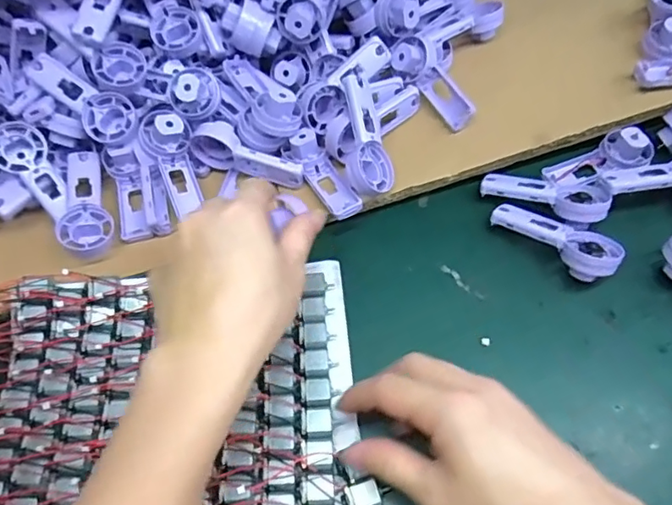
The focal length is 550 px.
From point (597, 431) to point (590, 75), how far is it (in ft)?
0.964

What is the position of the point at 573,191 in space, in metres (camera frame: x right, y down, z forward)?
(0.185, -0.048, 0.426)

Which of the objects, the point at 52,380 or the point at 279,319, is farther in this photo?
the point at 52,380

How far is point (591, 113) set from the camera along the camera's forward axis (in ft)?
1.457

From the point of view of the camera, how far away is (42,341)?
1.279 feet

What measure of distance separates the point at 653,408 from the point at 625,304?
74 mm

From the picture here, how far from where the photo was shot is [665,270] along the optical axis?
39.4 centimetres

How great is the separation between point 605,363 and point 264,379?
0.233 meters

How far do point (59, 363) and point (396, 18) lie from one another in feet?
1.230

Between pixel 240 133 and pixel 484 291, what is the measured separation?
229 mm

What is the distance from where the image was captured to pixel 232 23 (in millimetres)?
444

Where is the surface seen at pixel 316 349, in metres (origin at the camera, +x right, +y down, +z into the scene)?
(-0.014, 0.067, 0.378)

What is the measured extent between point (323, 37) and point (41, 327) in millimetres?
317

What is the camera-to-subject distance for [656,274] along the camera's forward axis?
15.77 inches

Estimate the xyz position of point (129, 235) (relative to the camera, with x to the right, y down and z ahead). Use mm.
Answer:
(-162, -14, 428)

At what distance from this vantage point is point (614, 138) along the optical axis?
17.43 inches

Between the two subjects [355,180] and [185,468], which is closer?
[185,468]

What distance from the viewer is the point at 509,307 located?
398 mm

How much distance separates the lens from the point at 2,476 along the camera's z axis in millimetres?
346

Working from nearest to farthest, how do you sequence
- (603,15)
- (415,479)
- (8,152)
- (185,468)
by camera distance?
1. (185,468)
2. (415,479)
3. (8,152)
4. (603,15)

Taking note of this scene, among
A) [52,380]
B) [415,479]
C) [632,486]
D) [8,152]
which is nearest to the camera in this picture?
[415,479]

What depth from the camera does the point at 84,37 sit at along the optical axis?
41.2 centimetres

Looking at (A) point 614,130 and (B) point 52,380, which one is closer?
(B) point 52,380
